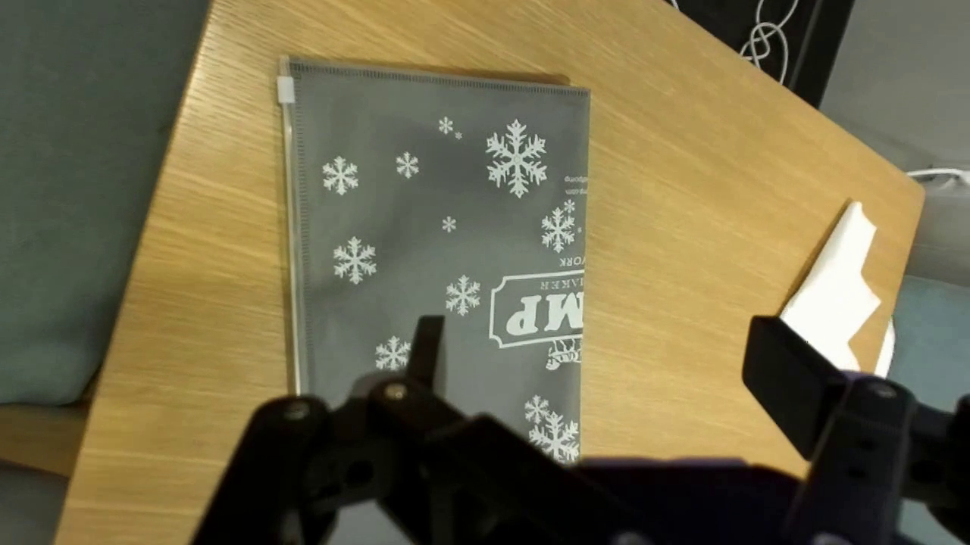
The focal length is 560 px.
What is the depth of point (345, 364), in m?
0.30
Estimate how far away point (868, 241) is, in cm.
53.2
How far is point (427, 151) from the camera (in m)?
0.30
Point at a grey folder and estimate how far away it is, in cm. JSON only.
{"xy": [436, 160], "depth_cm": 29.9}
